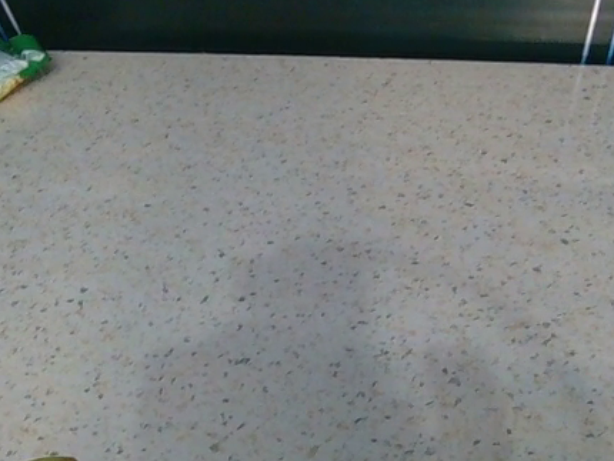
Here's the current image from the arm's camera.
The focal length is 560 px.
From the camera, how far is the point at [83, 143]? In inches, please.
16.6 inches
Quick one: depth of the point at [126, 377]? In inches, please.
10.7 inches
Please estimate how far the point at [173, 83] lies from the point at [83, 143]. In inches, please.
3.5 inches
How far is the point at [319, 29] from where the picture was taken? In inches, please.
18.5 inches
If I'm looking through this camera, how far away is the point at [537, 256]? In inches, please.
11.4 inches
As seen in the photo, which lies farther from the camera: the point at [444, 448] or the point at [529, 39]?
the point at [529, 39]
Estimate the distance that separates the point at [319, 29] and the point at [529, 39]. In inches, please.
6.5 inches
